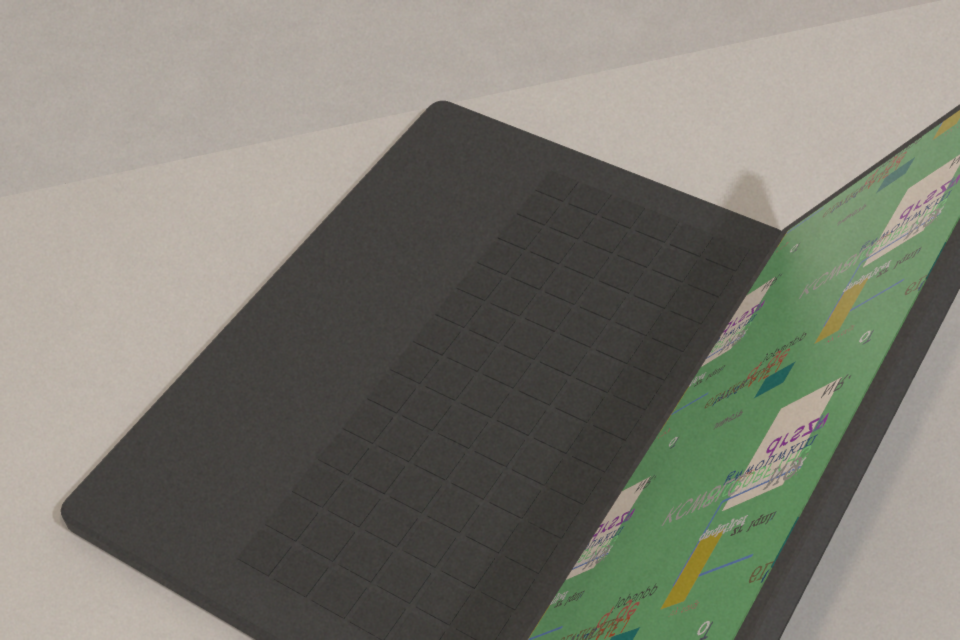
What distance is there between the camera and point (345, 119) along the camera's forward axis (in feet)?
6.236

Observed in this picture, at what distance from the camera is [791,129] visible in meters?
0.742

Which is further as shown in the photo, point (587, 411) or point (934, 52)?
point (934, 52)

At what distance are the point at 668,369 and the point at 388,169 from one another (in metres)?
0.190

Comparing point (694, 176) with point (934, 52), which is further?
point (934, 52)

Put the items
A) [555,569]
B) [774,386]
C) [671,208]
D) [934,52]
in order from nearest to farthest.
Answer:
[774,386] < [555,569] < [671,208] < [934,52]

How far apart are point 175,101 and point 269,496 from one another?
56.72 inches

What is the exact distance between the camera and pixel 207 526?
581mm

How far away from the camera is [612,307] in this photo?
2.130ft

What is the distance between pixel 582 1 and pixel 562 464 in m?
1.554

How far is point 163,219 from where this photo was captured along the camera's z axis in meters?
0.715

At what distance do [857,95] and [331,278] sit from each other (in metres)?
0.311

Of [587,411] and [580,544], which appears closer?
[580,544]

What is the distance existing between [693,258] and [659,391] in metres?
0.082

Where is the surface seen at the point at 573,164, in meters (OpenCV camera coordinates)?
(0.048, -0.081, 0.713)

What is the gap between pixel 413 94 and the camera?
1929 millimetres

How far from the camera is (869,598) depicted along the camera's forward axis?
563mm

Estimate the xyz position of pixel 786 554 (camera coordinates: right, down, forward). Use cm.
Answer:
(8.6, 6.6, 38.4)

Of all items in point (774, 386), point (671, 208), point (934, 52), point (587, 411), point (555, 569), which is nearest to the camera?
point (774, 386)

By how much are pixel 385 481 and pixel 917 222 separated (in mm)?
243

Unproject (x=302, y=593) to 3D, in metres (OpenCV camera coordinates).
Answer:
(-0.072, 0.111, 0.558)

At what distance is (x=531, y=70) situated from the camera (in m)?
1.953

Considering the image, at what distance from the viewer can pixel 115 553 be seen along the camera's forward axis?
0.581 m
